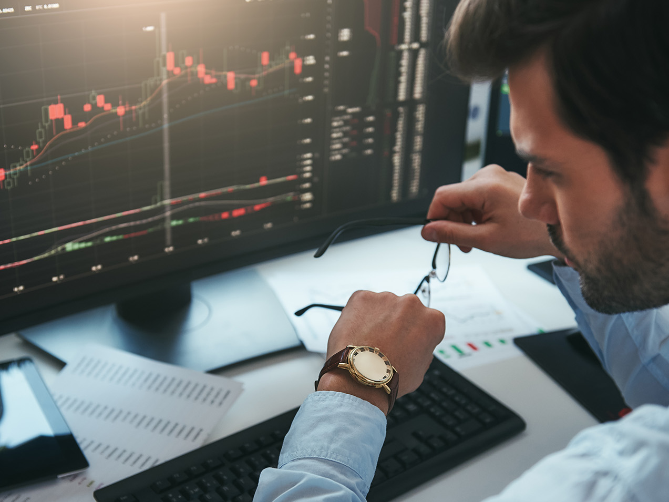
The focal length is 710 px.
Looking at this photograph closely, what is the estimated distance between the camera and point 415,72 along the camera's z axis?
1025 millimetres

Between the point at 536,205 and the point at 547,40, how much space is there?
0.20 m

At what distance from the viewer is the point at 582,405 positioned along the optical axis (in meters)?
0.92

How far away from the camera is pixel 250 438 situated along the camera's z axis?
2.59 feet

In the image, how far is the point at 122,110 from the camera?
80 cm

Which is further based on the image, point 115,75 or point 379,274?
point 379,274

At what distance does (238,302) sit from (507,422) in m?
0.47

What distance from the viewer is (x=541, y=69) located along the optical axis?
0.60m

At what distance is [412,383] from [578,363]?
37 centimetres

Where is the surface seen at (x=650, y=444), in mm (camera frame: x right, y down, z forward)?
(227, 139, 508)

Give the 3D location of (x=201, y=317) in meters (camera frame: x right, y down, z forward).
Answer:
(-0.20, 0.10, 1.07)

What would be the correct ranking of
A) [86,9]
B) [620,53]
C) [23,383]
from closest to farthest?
1. [620,53]
2. [86,9]
3. [23,383]

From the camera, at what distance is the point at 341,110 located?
975 mm

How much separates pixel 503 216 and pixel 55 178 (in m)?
0.56

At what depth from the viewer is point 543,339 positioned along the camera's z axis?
105 centimetres

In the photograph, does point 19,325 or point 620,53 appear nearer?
point 620,53

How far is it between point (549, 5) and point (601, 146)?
121mm

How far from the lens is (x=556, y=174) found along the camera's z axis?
2.07 feet

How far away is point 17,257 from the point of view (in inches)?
31.5

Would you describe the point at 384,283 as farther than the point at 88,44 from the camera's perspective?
Yes

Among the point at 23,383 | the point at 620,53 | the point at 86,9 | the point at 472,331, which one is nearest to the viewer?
the point at 620,53

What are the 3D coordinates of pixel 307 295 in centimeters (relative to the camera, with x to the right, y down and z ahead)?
(-4, 7, 115)
